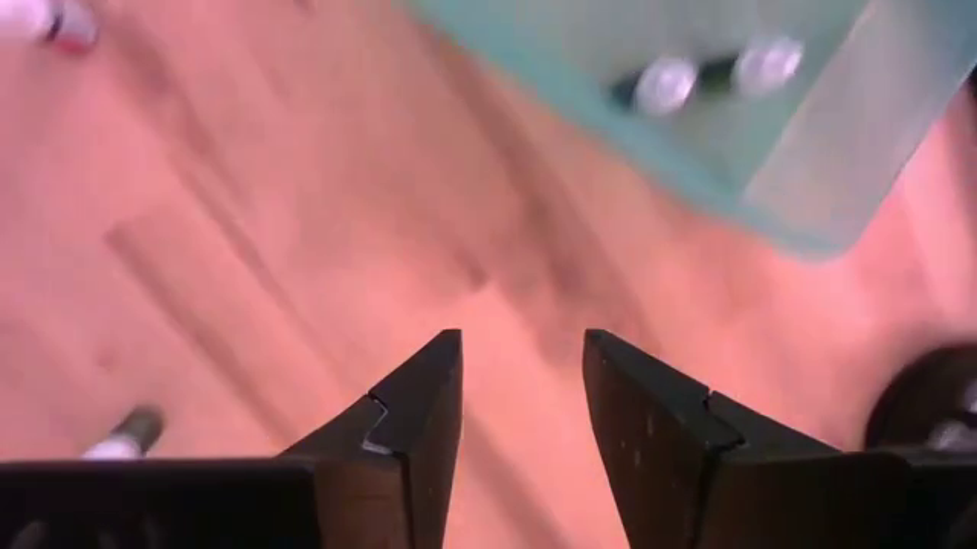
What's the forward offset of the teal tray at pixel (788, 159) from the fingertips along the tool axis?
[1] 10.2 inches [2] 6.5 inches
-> [2]
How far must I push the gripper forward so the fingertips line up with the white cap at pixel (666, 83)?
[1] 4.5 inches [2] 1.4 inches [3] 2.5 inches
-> [1]
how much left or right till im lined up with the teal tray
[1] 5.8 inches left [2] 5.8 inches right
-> [2]
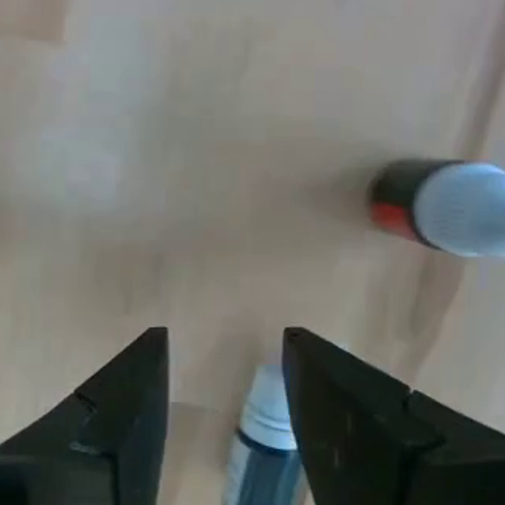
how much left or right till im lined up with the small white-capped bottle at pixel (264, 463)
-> 0.3 inches right.
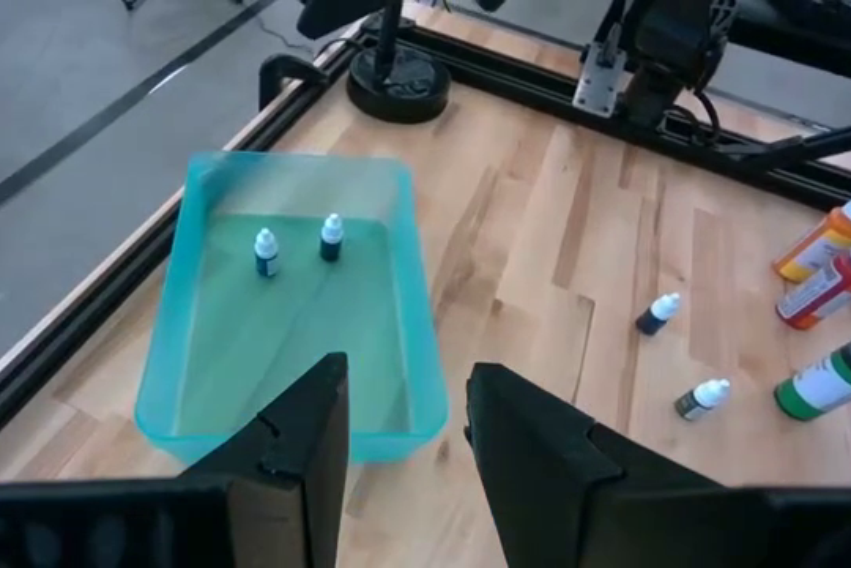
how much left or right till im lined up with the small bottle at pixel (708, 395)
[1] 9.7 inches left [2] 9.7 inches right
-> [2]
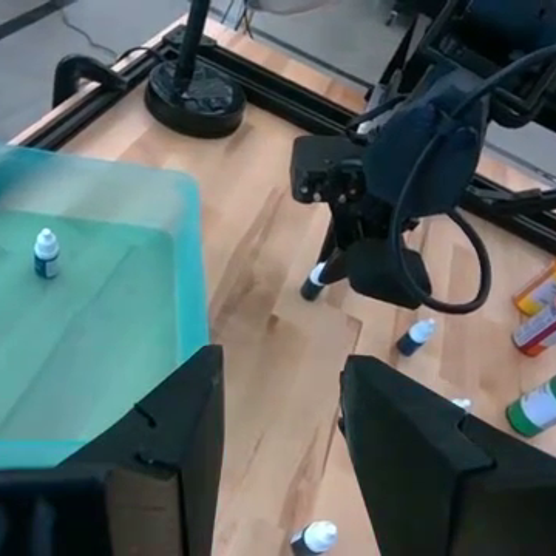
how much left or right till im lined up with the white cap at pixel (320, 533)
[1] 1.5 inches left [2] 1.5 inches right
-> [2]
